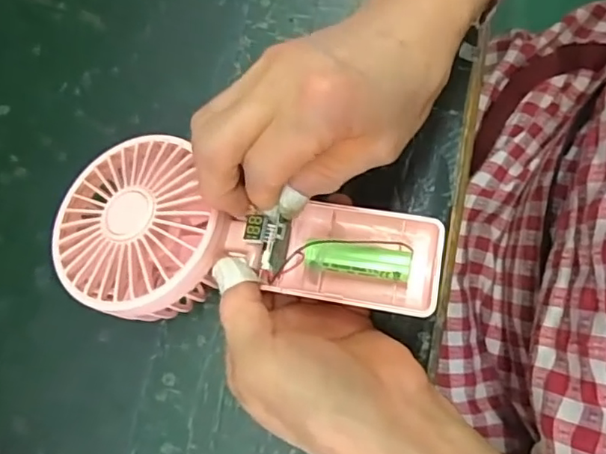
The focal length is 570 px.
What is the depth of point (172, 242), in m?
0.24
